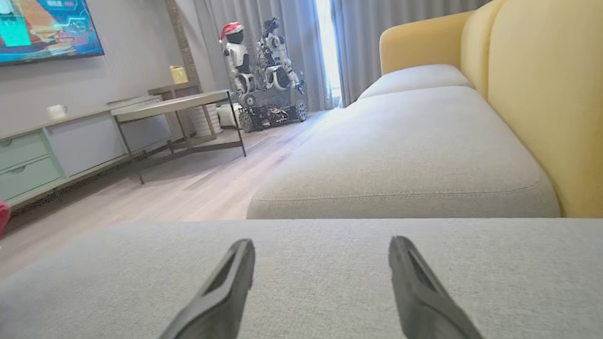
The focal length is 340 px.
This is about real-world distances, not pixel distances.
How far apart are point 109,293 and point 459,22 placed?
2753 mm

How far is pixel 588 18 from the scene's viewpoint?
46.1 cm

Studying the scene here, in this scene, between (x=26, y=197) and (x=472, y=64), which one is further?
(x=26, y=197)

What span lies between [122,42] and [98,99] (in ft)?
1.988

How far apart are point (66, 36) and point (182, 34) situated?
1.171 metres

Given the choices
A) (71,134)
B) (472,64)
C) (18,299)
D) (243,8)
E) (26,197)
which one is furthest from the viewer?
(243,8)

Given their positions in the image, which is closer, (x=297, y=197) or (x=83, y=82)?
(x=297, y=197)

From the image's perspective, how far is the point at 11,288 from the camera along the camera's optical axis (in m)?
0.411

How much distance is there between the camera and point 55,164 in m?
2.100

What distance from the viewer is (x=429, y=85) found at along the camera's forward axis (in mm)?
1607

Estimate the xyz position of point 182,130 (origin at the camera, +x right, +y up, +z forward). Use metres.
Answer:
(-1.070, 0.344, 3.161)

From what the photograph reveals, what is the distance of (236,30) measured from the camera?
374.0 cm

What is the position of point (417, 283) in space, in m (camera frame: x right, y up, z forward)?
(0.029, -0.029, 0.080)

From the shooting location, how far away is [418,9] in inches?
131.79

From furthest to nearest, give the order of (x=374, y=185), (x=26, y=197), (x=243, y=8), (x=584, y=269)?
1. (x=243, y=8)
2. (x=26, y=197)
3. (x=374, y=185)
4. (x=584, y=269)

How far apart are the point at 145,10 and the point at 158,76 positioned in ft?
1.916

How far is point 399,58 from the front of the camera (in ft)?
9.043

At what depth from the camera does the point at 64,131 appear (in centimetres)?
217.4

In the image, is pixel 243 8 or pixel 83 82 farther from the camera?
pixel 243 8

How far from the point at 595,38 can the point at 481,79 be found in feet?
3.663

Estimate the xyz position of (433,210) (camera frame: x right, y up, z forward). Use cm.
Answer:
(21.3, -6.6, 52.8)

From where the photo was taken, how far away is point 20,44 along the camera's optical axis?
2.265 metres

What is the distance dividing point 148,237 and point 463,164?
52.1 centimetres
